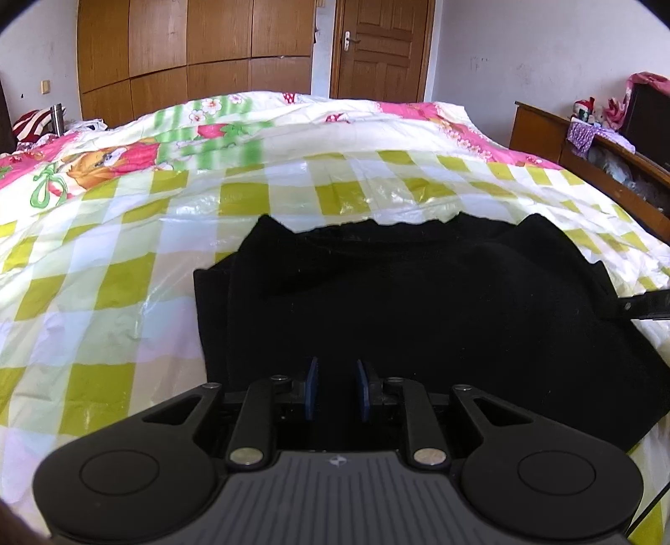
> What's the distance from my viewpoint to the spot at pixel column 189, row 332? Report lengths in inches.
roughly 7.6 in
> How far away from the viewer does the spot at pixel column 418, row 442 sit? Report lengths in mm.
roughly 64 mm
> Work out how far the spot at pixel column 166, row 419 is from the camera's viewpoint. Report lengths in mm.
roughly 74 mm
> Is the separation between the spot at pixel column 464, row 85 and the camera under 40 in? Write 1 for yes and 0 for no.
0
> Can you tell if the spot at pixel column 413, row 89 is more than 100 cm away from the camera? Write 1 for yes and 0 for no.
1
